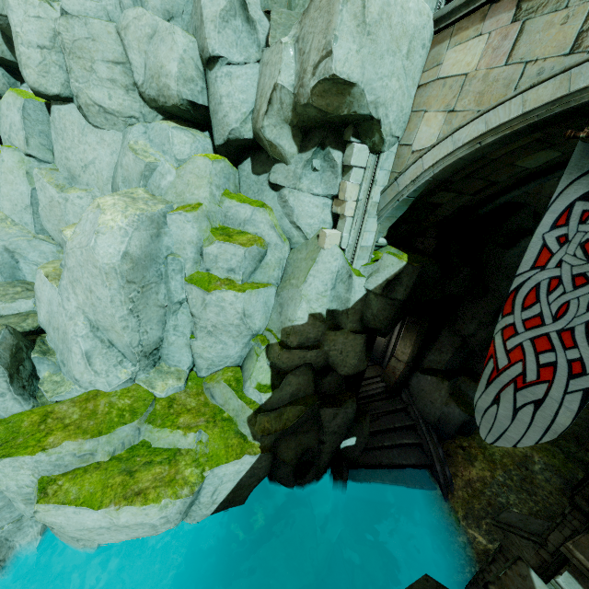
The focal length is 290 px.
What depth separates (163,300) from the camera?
8.70 meters

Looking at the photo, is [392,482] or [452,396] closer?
[392,482]

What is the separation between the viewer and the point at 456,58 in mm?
5844

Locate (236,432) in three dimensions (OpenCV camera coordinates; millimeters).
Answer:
(-1643, 3931, 8414)

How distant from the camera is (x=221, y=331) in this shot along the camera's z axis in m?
8.78

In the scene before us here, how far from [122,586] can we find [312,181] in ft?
38.2

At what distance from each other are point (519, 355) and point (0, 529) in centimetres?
1187

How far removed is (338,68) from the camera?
18.0ft

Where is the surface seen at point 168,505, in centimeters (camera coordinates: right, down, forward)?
(-292, 492, 686)

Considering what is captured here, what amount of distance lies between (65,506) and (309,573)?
6.63 metres

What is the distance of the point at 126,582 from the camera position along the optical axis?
7.63 meters

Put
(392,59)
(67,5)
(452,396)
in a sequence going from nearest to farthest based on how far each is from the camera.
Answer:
1. (392,59)
2. (67,5)
3. (452,396)

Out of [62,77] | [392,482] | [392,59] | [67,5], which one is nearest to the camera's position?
[392,59]

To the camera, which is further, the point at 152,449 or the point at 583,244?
the point at 152,449

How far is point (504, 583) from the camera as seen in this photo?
12.9 ft

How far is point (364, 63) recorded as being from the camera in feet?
18.1

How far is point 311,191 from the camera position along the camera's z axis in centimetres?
809

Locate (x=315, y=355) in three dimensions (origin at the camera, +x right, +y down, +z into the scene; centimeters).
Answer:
(62, 183, 883)

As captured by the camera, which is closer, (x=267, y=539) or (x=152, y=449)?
(x=152, y=449)

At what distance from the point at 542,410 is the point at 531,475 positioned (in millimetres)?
9175

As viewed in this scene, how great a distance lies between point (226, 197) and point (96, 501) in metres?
8.20

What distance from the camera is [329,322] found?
8.80 meters

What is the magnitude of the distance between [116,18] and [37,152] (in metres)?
5.44
